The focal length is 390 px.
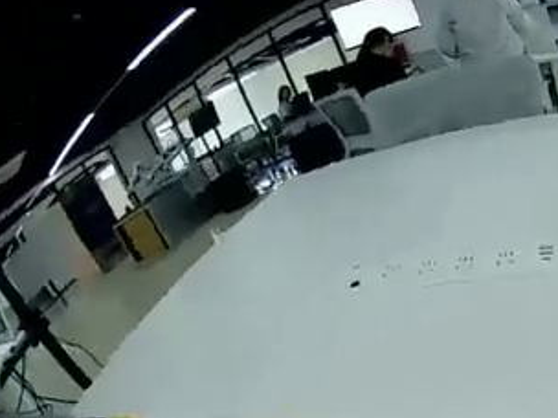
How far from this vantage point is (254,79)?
19.594 ft

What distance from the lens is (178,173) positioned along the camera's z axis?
215.88 inches

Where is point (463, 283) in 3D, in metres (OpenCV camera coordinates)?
(0.172, 0.067, 0.328)

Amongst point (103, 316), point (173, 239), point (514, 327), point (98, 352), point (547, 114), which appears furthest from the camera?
point (173, 239)

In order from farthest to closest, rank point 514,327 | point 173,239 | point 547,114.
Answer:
point 173,239 > point 547,114 > point 514,327

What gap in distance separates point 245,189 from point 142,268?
5.793ft

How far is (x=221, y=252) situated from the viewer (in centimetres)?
84.0

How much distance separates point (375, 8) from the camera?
254.2 cm

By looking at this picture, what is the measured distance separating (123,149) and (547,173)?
699.5 cm

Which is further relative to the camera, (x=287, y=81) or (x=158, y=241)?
(x=287, y=81)

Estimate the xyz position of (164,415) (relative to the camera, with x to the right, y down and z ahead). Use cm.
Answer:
(-14.7, 22.2, 39.0)

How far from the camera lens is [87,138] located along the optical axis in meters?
6.310

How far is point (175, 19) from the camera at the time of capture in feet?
12.838

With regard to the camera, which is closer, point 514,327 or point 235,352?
point 514,327

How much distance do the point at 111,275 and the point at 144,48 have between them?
3474 mm

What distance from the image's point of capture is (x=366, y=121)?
201.0 cm

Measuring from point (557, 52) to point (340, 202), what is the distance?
2.295m

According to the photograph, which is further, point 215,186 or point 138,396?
point 215,186

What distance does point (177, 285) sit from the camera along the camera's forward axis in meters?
0.802

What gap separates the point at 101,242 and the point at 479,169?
6.756 m

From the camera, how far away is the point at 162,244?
5.080 metres

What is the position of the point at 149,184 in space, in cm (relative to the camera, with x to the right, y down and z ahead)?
(-190.1, -43.2, 545.6)

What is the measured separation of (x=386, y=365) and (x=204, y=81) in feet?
21.425
